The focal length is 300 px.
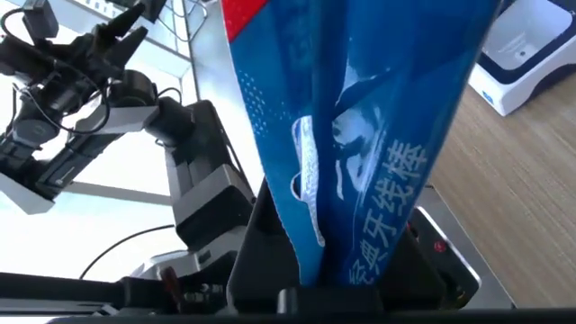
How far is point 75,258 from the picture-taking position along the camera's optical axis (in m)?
1.26

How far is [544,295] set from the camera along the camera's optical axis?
293mm

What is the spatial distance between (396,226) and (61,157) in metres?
0.61

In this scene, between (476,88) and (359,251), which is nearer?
(359,251)

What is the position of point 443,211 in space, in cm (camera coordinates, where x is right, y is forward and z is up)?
(19.4, 36.5, -6.3)

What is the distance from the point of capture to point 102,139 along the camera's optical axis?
20.19 inches

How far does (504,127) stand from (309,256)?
1.249 ft

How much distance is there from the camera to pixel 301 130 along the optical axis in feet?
0.20

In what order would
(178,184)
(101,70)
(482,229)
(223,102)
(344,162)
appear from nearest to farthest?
(344,162)
(482,229)
(101,70)
(178,184)
(223,102)

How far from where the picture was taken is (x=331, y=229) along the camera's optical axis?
68 millimetres

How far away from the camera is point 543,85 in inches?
12.68

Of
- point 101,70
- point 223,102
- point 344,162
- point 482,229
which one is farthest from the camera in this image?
point 223,102

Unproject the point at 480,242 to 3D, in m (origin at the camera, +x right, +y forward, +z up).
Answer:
(0.222, 0.338, -0.094)

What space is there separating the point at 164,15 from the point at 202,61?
2.730 feet

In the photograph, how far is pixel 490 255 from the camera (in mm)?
328

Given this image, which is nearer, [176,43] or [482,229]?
[482,229]

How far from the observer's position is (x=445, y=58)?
1.84 inches

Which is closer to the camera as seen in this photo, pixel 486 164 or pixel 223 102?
pixel 486 164

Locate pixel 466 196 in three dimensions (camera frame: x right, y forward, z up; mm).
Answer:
(219, 357, -43)

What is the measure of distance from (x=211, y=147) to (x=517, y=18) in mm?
465

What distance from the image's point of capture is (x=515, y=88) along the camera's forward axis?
315 mm

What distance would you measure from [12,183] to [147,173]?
4.328 ft

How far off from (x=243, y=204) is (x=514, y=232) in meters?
0.35
